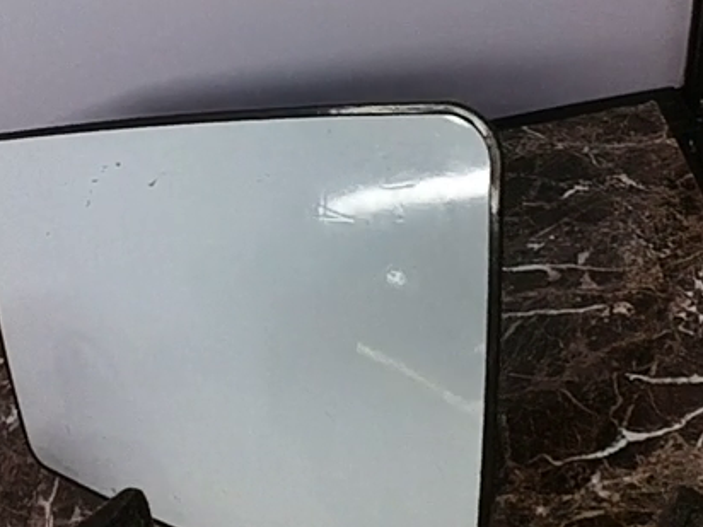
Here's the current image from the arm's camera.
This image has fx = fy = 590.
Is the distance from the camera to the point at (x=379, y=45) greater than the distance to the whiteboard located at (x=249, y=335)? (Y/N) Y
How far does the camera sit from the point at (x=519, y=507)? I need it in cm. 36.4 centimeters
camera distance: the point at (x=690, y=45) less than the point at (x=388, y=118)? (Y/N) N
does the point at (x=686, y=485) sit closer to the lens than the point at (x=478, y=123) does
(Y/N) N
